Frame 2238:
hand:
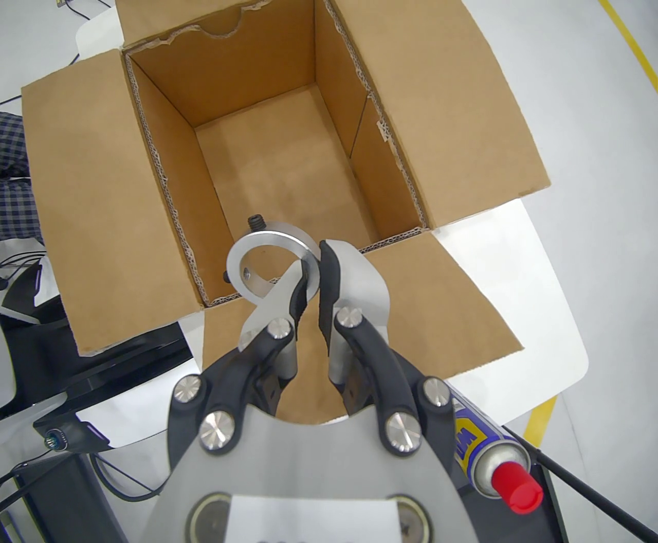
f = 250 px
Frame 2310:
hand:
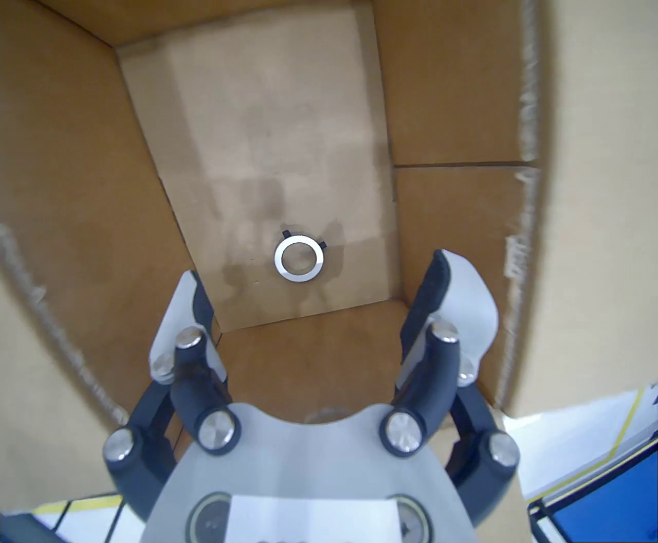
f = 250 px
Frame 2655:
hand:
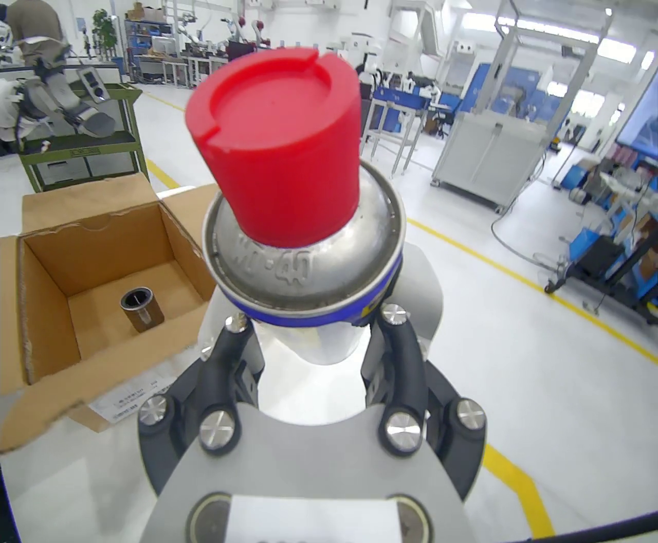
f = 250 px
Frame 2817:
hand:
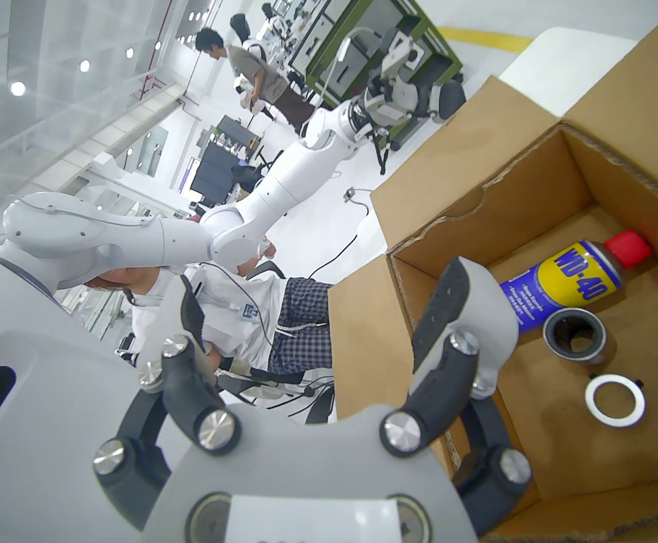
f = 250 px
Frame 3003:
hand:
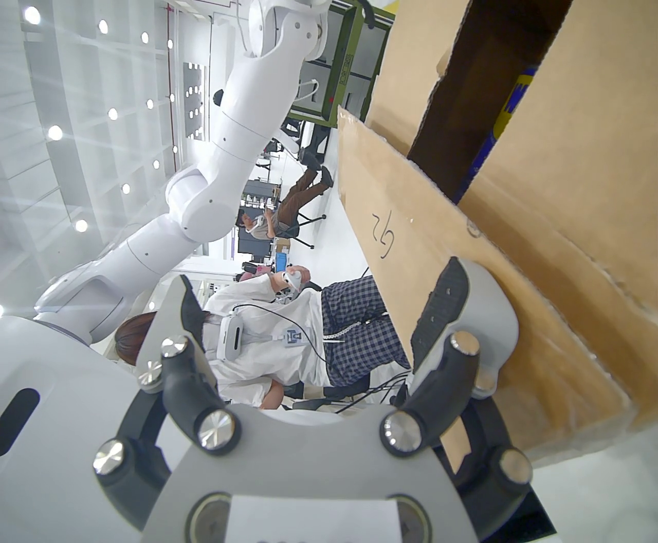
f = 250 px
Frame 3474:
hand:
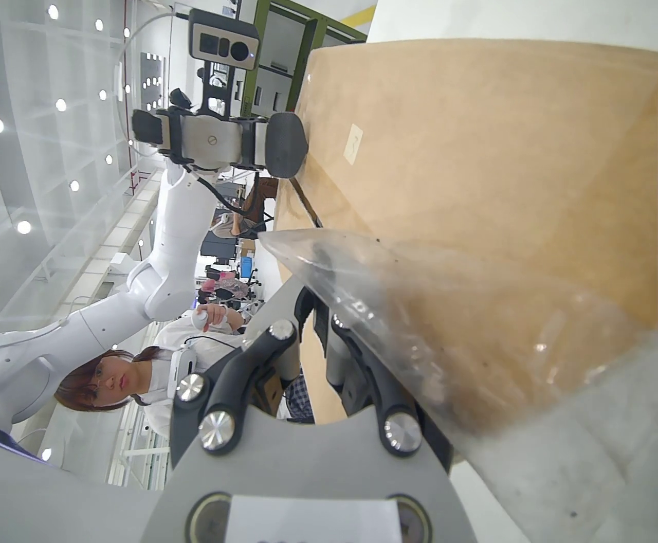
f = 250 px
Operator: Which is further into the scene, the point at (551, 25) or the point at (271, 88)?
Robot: The point at (271, 88)
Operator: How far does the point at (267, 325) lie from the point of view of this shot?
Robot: Approximately 9.1 cm
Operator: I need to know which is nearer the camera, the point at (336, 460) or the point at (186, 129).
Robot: The point at (336, 460)
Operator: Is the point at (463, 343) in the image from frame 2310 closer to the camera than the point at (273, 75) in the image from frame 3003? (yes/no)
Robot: Yes
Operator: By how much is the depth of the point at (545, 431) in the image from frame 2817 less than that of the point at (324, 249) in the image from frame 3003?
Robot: 259.9 cm
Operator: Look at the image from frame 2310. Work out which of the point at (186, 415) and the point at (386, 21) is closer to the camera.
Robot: The point at (186, 415)
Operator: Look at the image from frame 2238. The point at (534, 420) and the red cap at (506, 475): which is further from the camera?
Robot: The point at (534, 420)
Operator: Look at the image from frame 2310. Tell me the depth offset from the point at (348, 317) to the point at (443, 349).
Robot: Approximately -19.5 cm
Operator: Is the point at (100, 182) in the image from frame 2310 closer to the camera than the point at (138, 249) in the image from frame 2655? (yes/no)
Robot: Yes
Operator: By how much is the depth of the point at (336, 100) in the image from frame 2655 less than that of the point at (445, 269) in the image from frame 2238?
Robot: 15.5 cm
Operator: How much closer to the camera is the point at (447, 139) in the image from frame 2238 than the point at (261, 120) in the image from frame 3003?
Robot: 12.1 cm
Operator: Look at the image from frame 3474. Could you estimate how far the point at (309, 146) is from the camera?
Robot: Approximately 22.7 cm
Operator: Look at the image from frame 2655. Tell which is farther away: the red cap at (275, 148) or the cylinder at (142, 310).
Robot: The cylinder
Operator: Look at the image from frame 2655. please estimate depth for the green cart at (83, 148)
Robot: Approximately 135.8 cm
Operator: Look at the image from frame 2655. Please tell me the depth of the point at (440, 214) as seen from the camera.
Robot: Approximately 267.7 cm
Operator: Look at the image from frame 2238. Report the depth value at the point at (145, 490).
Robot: Approximately 95.4 cm
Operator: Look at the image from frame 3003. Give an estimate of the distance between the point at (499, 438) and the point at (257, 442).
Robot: Approximately 6.7 cm
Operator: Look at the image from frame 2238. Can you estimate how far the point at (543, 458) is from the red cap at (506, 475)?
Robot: Approximately 64.1 cm
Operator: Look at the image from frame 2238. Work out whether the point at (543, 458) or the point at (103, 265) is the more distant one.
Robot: The point at (543, 458)
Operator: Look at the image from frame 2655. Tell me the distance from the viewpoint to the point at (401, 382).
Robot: Approximately 6.8 cm
